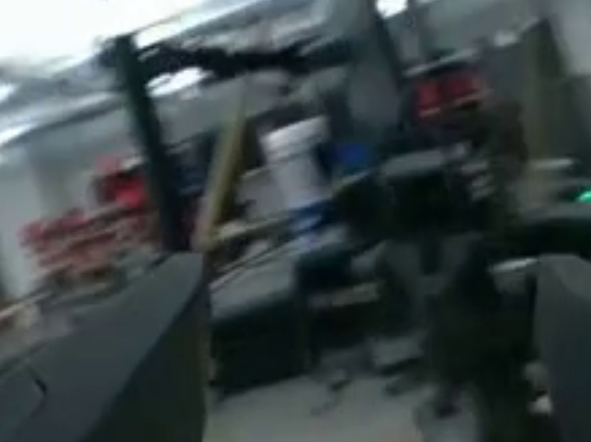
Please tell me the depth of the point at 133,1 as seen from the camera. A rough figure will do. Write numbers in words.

Four hundred thirty-seven centimetres.

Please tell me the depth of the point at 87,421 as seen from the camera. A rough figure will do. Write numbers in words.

Seven centimetres.

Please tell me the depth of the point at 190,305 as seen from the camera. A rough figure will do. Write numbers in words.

Nine centimetres.

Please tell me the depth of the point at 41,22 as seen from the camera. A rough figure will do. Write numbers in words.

Four hundred forty-one centimetres.

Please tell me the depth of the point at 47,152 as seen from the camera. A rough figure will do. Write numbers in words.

Four hundred forty-six centimetres.

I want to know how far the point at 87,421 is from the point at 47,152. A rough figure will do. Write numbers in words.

Four hundred fifty-eight centimetres.

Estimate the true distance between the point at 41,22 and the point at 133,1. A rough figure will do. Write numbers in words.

Forty-nine centimetres.

